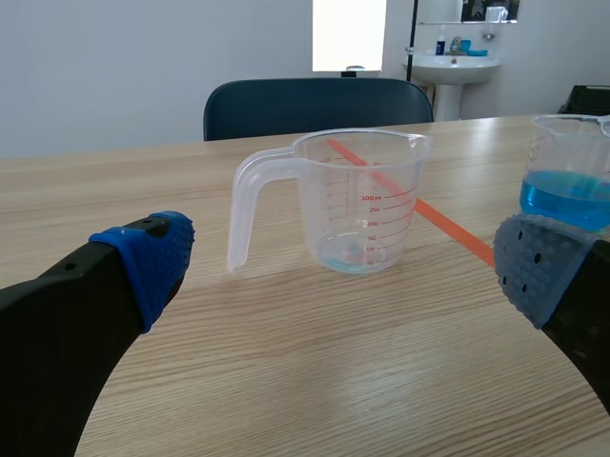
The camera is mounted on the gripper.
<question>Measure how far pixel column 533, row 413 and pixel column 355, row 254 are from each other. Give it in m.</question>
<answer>0.133</answer>
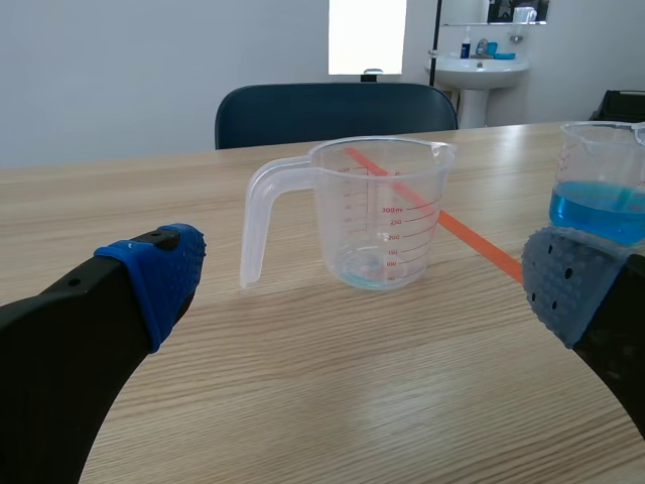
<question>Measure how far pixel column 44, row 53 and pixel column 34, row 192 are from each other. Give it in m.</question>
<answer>1.105</answer>
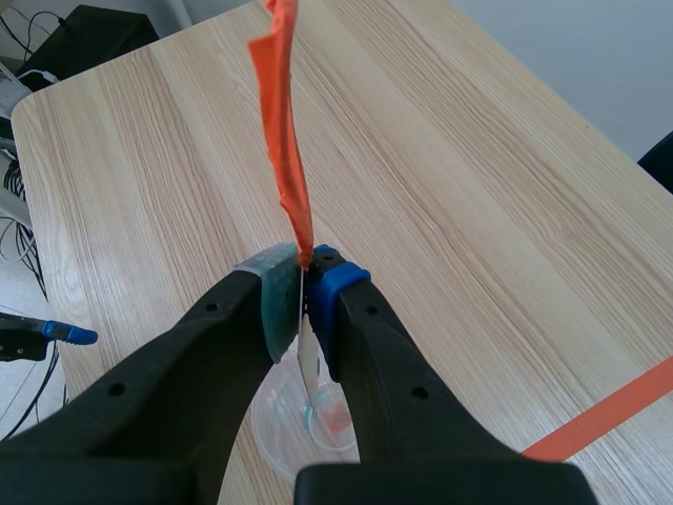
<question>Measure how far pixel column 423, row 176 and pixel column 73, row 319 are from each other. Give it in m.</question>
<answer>0.392</answer>
